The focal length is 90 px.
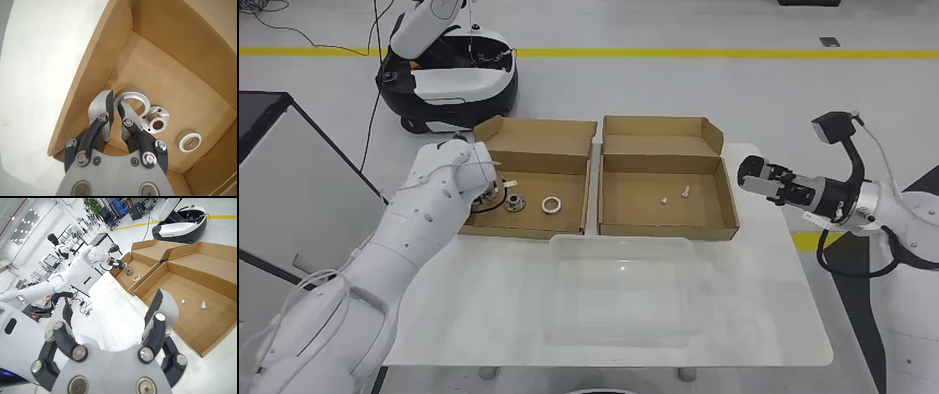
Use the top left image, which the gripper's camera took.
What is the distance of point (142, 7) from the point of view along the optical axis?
0.090 meters

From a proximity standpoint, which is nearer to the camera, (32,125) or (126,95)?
(126,95)

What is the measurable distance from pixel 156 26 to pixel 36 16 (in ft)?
0.599

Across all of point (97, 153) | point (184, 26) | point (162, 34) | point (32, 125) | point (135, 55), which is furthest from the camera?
point (32, 125)

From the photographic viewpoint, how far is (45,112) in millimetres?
170

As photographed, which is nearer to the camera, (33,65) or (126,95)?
(126,95)

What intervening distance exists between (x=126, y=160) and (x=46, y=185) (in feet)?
1.113

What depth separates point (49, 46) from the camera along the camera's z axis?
0.453 ft

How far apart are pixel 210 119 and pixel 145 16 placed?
0.737 feet

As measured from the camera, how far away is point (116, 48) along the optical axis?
4.53 inches

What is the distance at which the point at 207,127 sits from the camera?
17.4cm

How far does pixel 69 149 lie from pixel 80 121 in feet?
0.236

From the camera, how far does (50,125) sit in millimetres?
177

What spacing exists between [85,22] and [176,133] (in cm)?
25.9

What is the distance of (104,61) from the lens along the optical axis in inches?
4.13

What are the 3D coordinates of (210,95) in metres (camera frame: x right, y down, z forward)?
(0.181, -0.007, 0.156)

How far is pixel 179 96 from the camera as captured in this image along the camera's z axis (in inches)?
6.13

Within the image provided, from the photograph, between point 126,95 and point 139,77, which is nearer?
point 126,95

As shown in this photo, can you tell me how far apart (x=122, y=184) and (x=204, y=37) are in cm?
15.3

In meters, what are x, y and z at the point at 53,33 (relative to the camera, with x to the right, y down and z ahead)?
(-0.100, -0.104, 0.133)

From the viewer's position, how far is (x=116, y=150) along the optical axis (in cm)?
18.3

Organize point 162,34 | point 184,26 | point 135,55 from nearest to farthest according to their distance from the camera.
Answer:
point 184,26 < point 162,34 < point 135,55

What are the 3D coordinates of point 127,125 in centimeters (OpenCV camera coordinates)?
(1.2, 2.5, 8.4)
